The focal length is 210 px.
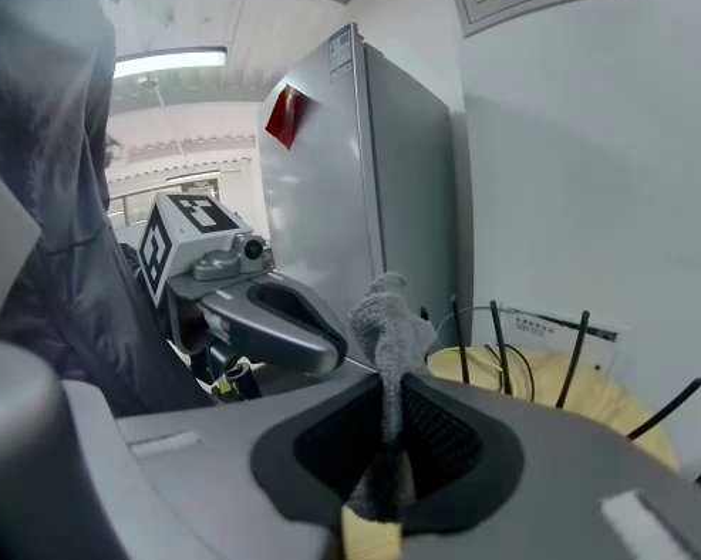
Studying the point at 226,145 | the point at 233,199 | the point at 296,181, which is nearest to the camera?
the point at 296,181

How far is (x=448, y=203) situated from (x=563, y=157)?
433 mm

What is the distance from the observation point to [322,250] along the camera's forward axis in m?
0.562

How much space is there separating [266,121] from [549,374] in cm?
108.7

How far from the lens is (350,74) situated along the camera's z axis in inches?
13.15

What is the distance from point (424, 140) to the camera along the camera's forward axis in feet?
1.771

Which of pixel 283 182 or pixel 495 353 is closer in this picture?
pixel 495 353

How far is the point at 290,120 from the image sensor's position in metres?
0.489

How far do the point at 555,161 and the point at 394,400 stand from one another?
56.6 cm

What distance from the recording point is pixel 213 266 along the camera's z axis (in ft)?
0.502

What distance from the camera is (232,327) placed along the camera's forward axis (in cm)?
13.0

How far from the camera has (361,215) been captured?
0.423 metres

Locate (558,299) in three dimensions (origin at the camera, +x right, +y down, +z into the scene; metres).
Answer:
(0.490, 0.052, 0.368)

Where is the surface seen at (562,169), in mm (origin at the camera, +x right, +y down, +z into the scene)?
(449, -242, 292)

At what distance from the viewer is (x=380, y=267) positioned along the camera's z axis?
45.6 cm

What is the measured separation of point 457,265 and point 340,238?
0.573 metres

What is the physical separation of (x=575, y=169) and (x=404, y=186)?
40.4 cm

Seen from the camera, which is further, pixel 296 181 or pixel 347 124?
pixel 296 181

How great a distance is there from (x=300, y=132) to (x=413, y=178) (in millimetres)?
320

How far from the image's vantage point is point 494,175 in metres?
0.435

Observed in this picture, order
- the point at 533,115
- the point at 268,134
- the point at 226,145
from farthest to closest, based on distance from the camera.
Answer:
the point at 226,145
the point at 268,134
the point at 533,115

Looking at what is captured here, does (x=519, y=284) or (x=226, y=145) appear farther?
(x=226, y=145)

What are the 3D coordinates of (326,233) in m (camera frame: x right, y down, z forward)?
(-0.061, -0.114, 0.527)
